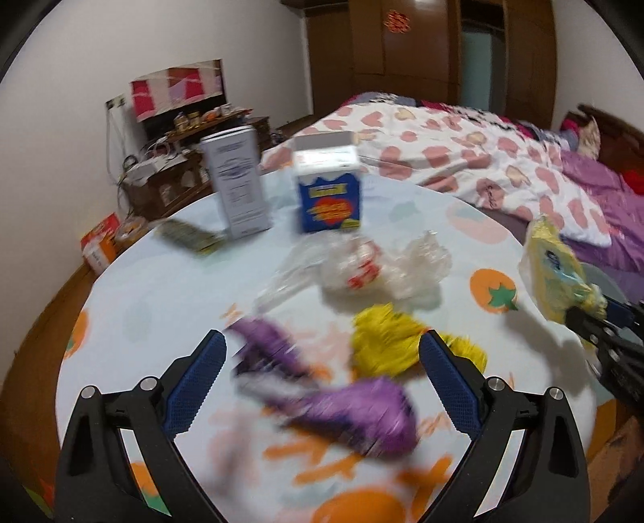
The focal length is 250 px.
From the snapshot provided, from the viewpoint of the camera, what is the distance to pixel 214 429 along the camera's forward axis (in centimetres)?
13.6

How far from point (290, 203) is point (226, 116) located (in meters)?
1.92

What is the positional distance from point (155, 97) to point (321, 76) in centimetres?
280.1

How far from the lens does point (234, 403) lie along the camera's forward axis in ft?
0.50

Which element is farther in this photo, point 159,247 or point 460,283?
point 159,247

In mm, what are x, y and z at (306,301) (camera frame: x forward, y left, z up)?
(217, 14, -33)

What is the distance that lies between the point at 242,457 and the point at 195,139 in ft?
6.67

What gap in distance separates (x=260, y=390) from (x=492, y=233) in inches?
11.63

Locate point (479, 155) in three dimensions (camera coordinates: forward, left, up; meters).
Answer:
(0.626, -0.507, 0.353)

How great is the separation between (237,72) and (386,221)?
9.125 feet

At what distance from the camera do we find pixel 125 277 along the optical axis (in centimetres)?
24.7

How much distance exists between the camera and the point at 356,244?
0.671ft

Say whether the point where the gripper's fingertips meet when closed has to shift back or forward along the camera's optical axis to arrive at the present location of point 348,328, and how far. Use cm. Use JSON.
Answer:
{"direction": "forward", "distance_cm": 6.4}

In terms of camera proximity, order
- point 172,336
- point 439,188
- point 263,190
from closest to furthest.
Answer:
point 172,336 < point 263,190 < point 439,188

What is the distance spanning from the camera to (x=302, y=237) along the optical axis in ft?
0.94

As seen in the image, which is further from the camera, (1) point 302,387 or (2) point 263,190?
(2) point 263,190

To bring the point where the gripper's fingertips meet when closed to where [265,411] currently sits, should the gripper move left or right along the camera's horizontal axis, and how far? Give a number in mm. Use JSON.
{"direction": "left", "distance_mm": 40}

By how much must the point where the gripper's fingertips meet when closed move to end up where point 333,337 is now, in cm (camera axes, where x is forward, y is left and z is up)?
(6.0, -0.9, -2.3)

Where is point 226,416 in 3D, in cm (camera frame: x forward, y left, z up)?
(14.4, 6.9, -10.9)

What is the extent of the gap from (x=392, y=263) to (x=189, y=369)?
0.17 meters

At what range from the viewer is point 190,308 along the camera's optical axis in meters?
0.22

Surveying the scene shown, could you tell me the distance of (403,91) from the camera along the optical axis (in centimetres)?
241.2

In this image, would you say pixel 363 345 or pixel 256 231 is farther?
pixel 256 231

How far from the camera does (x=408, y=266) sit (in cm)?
19.3

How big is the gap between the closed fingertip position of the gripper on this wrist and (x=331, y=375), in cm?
5.8

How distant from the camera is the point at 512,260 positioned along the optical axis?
0.22 m

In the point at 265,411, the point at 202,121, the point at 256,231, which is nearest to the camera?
the point at 265,411
